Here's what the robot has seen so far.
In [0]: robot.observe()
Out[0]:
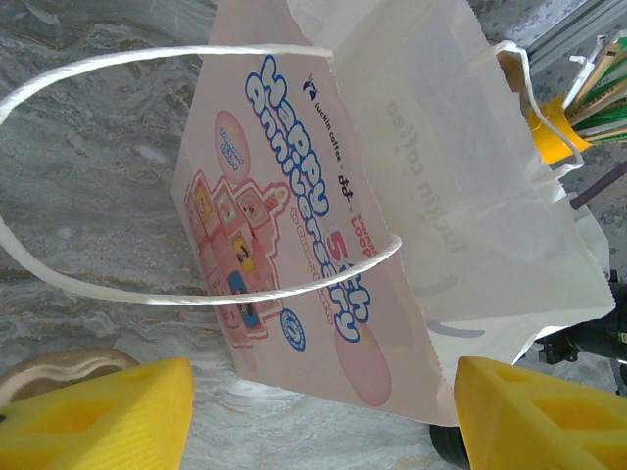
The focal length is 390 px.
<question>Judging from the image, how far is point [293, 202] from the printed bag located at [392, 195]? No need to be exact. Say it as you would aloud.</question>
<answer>Four inches.</answer>
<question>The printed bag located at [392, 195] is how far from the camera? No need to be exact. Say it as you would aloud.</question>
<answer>Eleven inches.</answer>
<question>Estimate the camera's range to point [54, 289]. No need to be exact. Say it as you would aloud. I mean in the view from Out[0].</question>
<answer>Thirteen inches.</answer>
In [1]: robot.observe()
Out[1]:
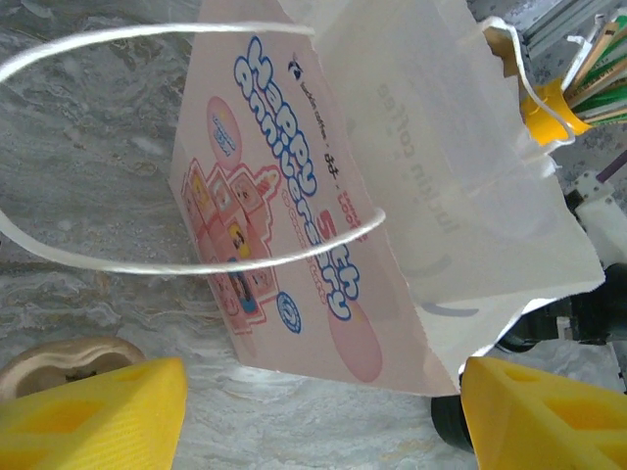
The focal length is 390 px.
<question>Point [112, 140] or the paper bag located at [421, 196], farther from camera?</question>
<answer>Point [112, 140].</answer>
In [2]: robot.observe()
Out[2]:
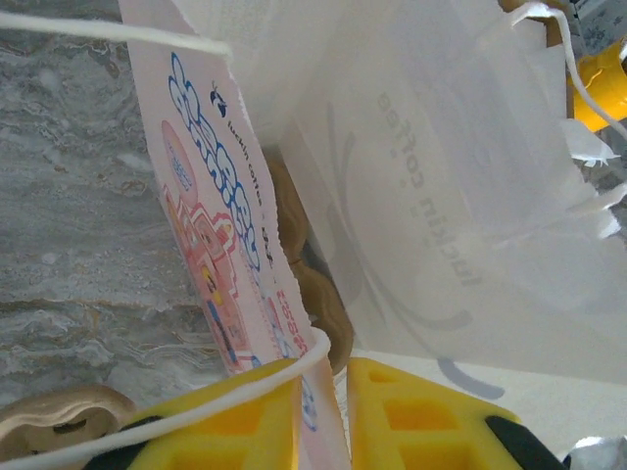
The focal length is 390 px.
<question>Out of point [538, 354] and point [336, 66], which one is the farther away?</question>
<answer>Point [336, 66].</answer>
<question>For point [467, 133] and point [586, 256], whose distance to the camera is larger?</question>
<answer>Point [467, 133].</answer>
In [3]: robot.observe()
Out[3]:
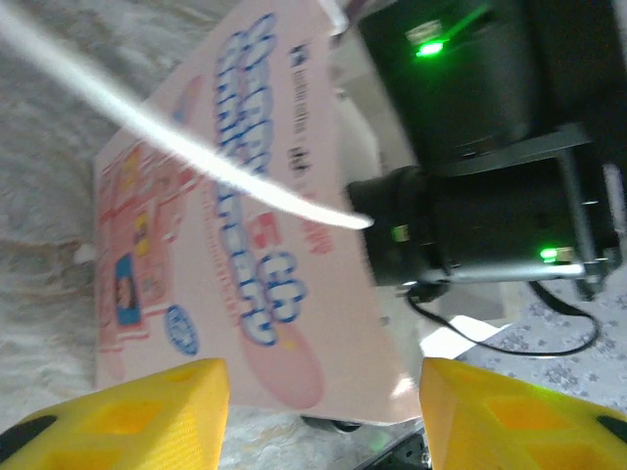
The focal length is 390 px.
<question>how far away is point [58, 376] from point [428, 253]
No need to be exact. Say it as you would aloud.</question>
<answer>Twelve inches.</answer>
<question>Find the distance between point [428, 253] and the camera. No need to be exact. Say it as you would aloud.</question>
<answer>Seven inches.</answer>
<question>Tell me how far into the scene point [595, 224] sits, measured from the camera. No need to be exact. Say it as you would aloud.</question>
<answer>Five inches.</answer>
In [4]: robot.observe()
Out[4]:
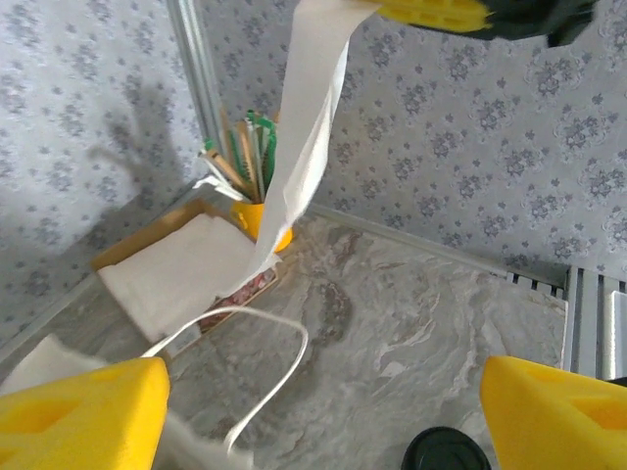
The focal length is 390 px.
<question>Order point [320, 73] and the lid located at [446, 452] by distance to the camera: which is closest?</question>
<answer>Point [320, 73].</answer>
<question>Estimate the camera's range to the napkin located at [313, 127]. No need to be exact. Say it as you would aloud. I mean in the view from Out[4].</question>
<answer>Seven inches.</answer>
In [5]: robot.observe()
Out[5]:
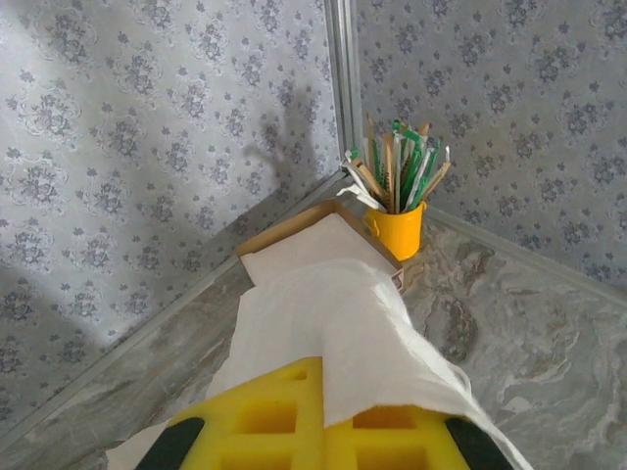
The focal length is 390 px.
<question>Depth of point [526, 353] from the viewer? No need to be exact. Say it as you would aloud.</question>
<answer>Twenty-one inches.</answer>
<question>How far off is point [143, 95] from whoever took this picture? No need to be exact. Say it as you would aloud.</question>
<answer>Twenty inches.</answer>
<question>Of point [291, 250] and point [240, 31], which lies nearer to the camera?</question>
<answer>Point [240, 31].</answer>
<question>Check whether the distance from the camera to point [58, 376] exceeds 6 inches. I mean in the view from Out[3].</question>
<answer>Yep.</answer>
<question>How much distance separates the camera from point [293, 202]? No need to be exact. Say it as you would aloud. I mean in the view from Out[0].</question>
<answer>Eight inches.</answer>
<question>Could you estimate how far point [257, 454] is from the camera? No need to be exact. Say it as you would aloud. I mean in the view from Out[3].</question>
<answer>Sixteen inches.</answer>
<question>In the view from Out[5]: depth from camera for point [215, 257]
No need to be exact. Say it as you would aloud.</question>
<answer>Twenty-nine inches.</answer>
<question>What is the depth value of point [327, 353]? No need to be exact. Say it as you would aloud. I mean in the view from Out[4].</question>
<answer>Twenty-one inches.</answer>
